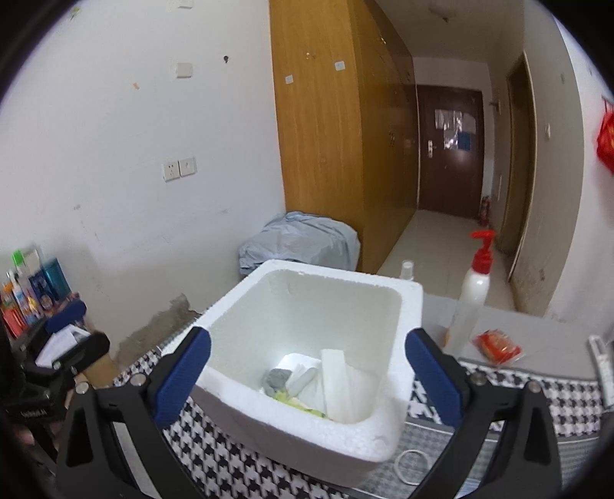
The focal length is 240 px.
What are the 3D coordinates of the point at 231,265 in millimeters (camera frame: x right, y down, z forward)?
(-453, 28, 1364)

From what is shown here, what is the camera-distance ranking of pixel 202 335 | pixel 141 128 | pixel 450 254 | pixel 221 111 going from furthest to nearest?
pixel 450 254
pixel 221 111
pixel 141 128
pixel 202 335

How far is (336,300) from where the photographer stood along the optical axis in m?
0.248

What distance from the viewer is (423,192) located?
10.754ft

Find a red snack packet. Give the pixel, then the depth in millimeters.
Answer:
(498, 347), 261 millimeters

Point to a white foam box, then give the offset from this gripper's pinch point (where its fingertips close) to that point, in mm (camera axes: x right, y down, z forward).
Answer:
(378, 307), offset (70, 10, 97)

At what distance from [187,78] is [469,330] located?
1389mm

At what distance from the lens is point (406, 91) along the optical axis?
2010 millimetres

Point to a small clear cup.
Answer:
(407, 269)

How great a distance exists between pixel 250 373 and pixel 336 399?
4.04 inches

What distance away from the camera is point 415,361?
93 mm

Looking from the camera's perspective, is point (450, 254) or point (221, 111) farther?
point (450, 254)

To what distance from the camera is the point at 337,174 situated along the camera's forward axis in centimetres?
134.7

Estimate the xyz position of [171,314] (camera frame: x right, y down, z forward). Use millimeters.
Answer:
(-709, 276, 1061)

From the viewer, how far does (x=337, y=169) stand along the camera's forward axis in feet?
4.369

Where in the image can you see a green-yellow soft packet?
(296, 402)

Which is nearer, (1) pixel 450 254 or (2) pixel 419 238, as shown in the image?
(1) pixel 450 254

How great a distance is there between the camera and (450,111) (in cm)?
243.8

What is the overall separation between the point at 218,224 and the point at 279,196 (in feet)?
1.781

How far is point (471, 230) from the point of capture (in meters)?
2.614

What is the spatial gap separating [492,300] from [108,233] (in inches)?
94.75
